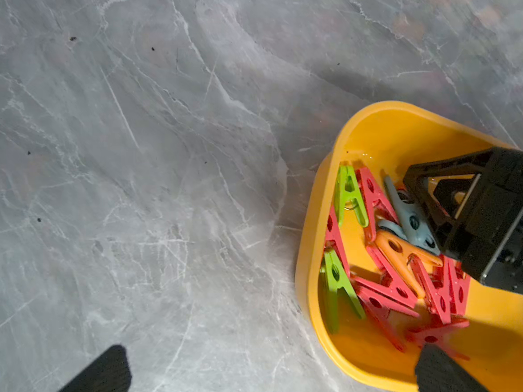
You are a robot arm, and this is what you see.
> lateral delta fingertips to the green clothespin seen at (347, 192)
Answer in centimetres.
5.3 centimetres to the right.
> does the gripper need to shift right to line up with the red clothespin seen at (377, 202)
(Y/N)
Y.
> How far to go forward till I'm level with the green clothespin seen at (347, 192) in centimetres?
Roughly 14.5 centimetres.
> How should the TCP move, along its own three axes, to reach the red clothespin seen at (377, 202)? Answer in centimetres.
7.7 centimetres to the right, 2.5 centimetres down, 14.3 centimetres forward.
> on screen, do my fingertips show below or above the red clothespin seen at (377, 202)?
Below.
